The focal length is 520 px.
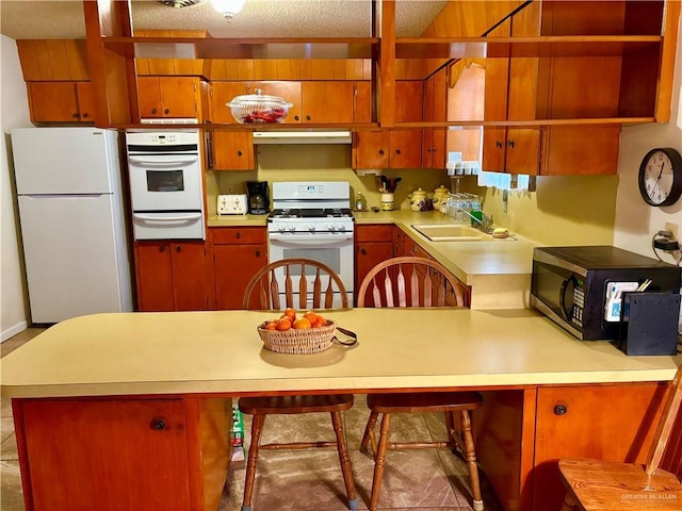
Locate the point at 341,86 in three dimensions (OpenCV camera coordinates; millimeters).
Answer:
(5, -1468, 4531)

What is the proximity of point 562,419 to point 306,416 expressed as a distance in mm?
1549

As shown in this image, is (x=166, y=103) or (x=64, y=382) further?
(x=166, y=103)

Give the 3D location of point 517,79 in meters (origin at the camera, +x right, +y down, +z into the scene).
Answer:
(0.82, -0.82, 2.43)

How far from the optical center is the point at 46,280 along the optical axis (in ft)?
14.1

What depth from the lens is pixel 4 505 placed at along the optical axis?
2.11 metres

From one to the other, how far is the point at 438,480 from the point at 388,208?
3.05 m

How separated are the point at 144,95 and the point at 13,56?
1.08 meters

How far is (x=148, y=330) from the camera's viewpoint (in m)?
1.86

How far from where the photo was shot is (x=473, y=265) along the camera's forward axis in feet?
7.66

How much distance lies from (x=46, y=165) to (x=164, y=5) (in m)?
1.62

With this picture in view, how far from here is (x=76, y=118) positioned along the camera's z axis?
14.4ft

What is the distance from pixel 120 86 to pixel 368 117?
2.96 meters

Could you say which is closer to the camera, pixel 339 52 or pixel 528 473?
pixel 528 473

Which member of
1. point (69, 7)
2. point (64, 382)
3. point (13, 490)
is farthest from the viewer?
point (69, 7)

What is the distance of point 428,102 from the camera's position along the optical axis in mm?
4355

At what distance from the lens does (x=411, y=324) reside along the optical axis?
6.29 feet

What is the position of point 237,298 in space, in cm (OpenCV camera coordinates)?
(-90, 37, 450)

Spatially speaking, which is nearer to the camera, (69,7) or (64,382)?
(64,382)

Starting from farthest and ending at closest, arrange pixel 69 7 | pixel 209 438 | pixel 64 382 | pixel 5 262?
pixel 5 262 > pixel 69 7 > pixel 209 438 > pixel 64 382

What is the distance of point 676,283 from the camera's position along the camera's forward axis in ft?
5.41

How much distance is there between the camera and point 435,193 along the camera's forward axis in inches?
190

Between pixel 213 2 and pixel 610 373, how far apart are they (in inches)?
108
